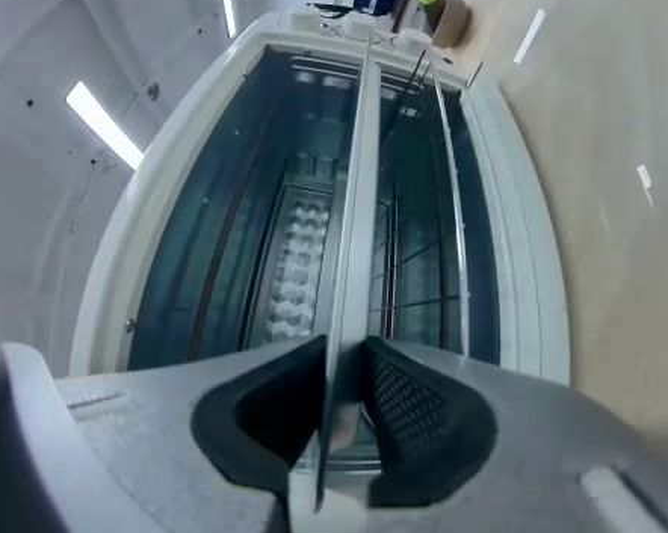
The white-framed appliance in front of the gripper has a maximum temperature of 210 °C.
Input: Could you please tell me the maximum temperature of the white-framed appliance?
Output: Its maximum temperature is 210 °C.
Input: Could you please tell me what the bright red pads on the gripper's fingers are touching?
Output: The pads are black, not red.
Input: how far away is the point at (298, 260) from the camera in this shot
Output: 36.5 cm
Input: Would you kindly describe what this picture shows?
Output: A gripper with black finger pads holds a thin, pale piece edge-on in front of a white-framed appliance with a dark interior and metal wires.
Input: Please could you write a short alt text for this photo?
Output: Gripper in front of a white-framed, oven-like appliance.
